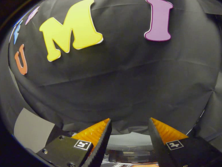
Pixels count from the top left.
Camera distance of the booth wall at (128, 74)? Roughly is fine.
=> Along the camera's viewing axis, the booth wall at (128, 74) is 455 mm out.
Camera distance of the surface at (96, 112)? Roughly is fine.
=> Along the camera's viewing axis, the surface at (96, 112) is 736 mm out.
Camera distance of the surface at (135, 21)? Roughly is fine.
=> Along the camera's viewing axis, the surface at (135, 21) is 283 mm out.
